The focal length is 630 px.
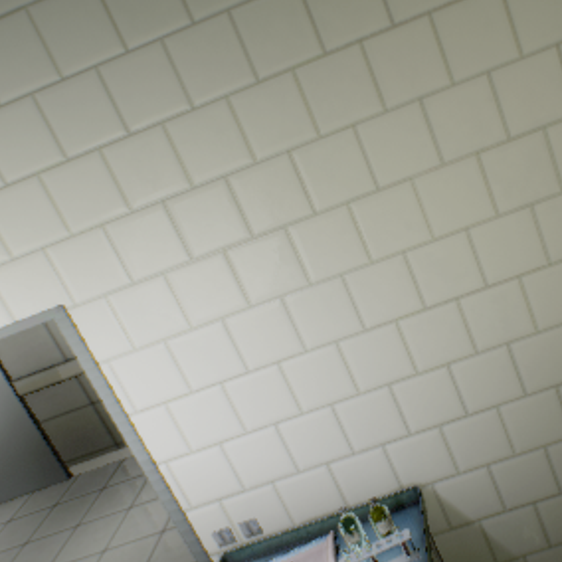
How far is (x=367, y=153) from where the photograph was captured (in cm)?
224

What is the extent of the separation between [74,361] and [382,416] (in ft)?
14.7

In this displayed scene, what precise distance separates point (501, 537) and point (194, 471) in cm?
135

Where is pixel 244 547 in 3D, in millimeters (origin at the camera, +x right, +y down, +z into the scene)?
(-132, 1137, 2802)

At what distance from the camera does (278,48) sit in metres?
2.19

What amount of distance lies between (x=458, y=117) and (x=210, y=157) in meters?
0.89

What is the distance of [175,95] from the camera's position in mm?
2302

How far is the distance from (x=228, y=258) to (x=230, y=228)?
0.12 metres

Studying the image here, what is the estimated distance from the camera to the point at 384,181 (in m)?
2.26

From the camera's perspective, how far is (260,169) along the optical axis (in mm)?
2330

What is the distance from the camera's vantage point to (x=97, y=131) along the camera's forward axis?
2.39 metres

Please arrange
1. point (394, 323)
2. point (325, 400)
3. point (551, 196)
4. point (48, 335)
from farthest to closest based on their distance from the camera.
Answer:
point (48, 335) → point (325, 400) → point (394, 323) → point (551, 196)

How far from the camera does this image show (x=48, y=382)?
6.55 metres

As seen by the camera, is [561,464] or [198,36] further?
[561,464]

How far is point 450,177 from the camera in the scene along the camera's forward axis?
2.21 meters

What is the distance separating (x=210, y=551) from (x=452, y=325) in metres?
1.49

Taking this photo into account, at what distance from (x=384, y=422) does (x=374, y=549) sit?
484 millimetres

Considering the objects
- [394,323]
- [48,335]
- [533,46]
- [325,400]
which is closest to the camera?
[533,46]

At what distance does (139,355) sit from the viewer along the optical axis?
2.65 m

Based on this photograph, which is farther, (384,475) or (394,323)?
(384,475)

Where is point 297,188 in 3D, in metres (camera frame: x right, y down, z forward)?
(0.08, -0.34, 2.33)

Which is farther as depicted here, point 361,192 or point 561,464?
point 561,464

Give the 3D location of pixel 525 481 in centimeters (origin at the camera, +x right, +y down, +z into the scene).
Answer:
(104, 85, 255)
